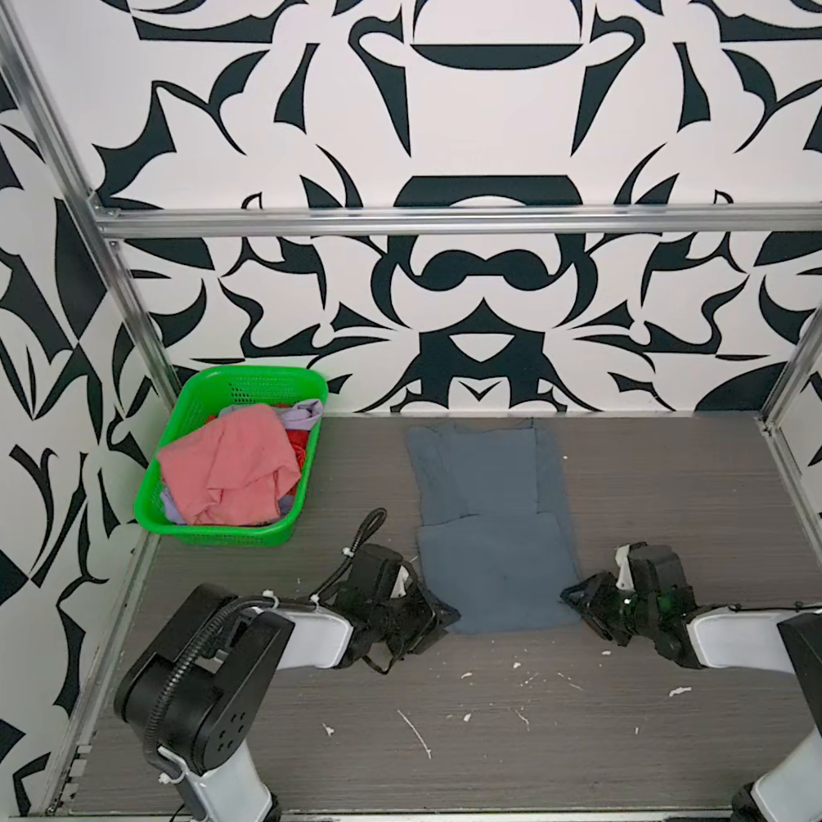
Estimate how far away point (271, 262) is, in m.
1.024
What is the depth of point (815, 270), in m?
1.034
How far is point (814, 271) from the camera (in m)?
1.035
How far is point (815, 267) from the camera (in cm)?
103.3
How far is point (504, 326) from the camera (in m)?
1.129
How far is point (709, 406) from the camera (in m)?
1.278
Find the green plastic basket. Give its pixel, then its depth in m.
(208, 390), 1.175 m
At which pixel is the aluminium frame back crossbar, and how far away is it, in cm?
(699, 212), 97.7 cm
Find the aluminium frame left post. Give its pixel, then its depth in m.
(12, 46), 0.765 m
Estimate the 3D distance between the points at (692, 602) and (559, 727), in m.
0.258
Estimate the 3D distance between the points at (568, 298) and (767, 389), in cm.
47.4
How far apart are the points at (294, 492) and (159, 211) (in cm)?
48.0
